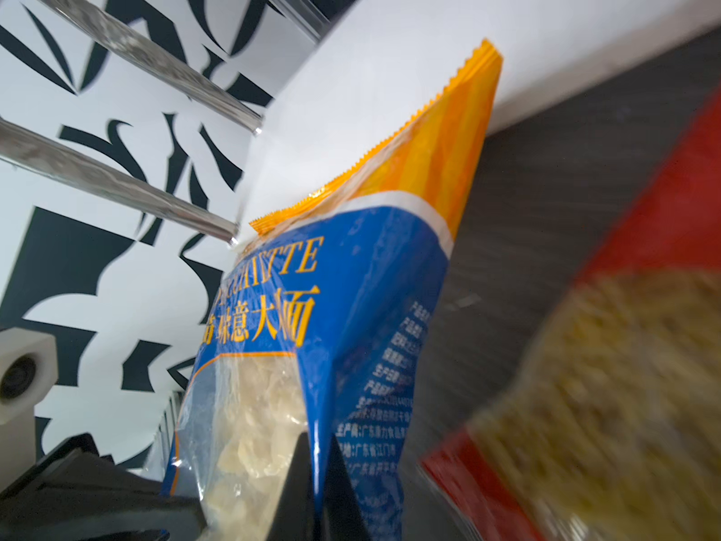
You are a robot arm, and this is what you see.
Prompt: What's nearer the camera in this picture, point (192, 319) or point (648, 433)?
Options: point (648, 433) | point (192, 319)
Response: point (648, 433)

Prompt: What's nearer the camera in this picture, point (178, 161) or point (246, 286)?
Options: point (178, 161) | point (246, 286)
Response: point (246, 286)

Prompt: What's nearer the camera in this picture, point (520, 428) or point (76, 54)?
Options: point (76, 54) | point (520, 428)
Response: point (520, 428)

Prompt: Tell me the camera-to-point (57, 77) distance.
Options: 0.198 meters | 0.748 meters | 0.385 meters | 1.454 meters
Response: 0.385 meters

